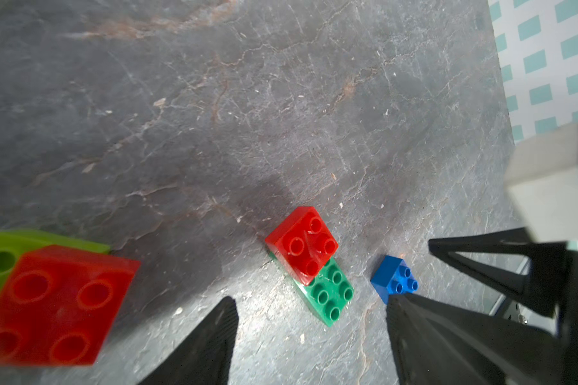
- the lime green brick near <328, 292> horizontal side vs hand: Right
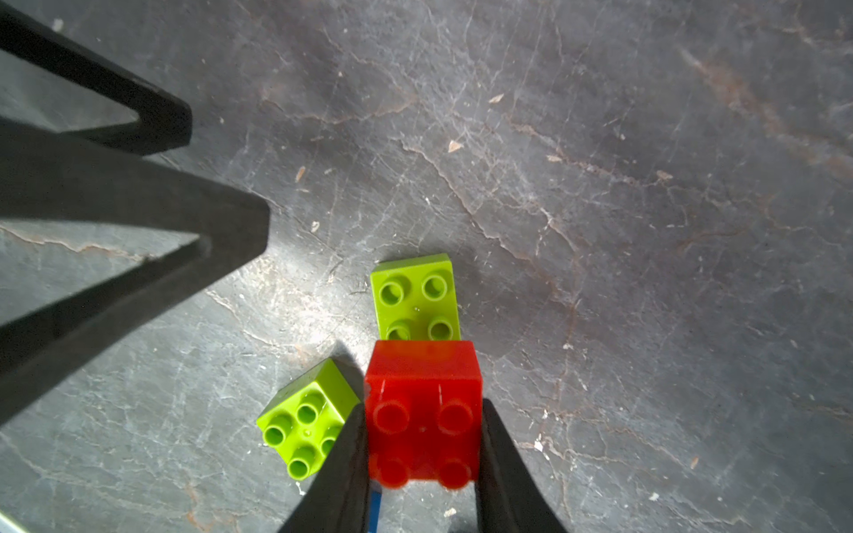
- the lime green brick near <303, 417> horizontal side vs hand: Left
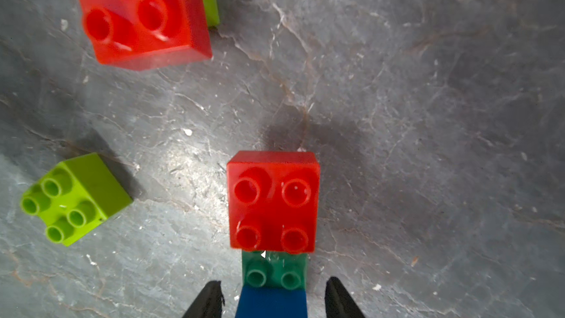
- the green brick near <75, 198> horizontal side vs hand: Left
